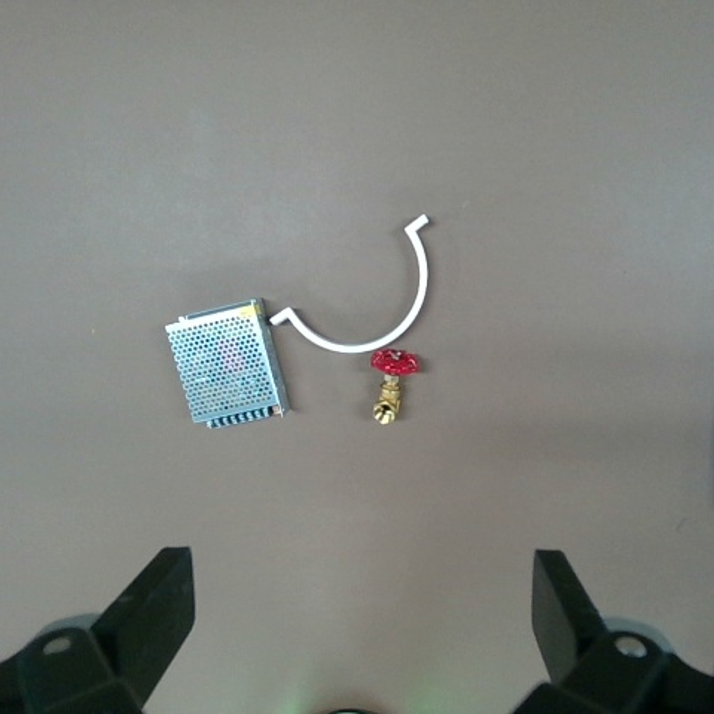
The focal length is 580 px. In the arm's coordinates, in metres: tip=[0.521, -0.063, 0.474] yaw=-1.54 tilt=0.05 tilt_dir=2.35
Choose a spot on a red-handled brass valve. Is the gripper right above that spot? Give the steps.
Red-handled brass valve: pixel (396, 363)
Where the gripper would land: (404, 371)
Offset right in the picture ≈ -0.009 m
Offset up in the picture ≈ 0.008 m
Picture right, in the arm's axes = (cos(yaw), sin(yaw)) = (cos(-1.54), sin(-1.54)) = (0.031, -1.000)
Picture up, in the arm's axes = (-sin(yaw), cos(yaw)) = (1.000, 0.031)
Move = offset right * picture right + offset up * picture up = -0.009 * (0.031, -1.000) + 0.008 * (1.000, 0.031) = (0.008, 0.009) m
Target = tip + move = (0.521, -0.063) + (0.008, 0.009) = (0.529, -0.054) m
Distance to move = sqrt(0.008^2 + 0.009^2) = 0.012 m
Lined up (within 0.02 m)? 0.012 < 0.02, so yes
